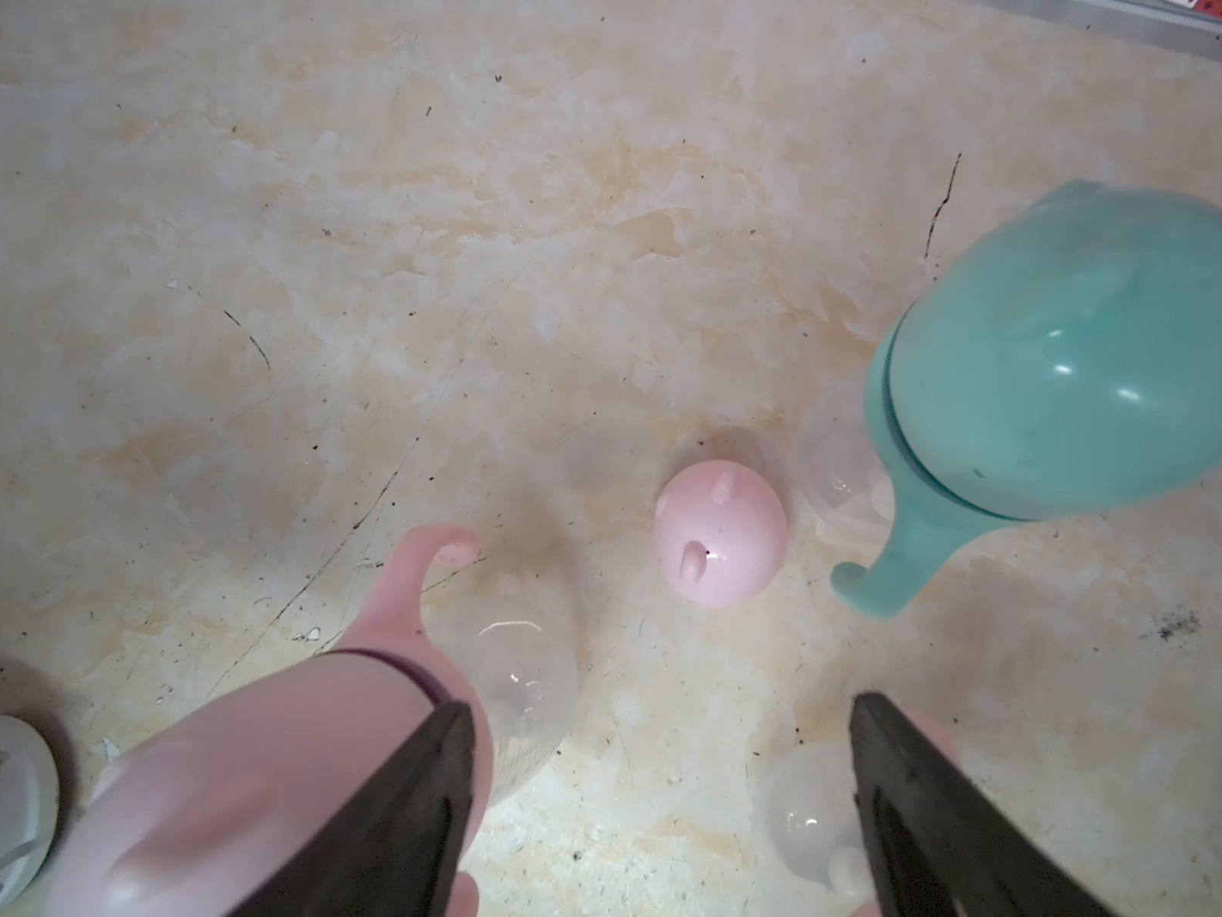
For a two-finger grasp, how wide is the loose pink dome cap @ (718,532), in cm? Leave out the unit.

6.2

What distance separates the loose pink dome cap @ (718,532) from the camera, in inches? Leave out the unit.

8.7

